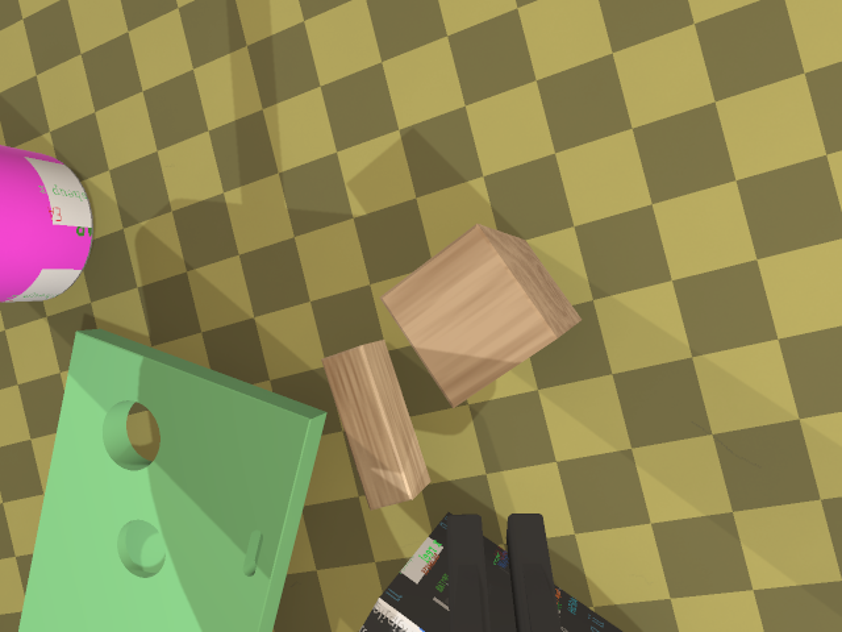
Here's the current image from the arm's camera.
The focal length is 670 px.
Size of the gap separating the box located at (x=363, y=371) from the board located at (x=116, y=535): 0.6 in
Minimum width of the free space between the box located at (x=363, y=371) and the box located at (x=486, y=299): 1.3 in
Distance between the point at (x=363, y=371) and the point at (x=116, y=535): 5.5 in
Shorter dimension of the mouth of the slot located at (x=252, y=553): 0.2 in
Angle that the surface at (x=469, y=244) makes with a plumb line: 89°
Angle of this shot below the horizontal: 72°
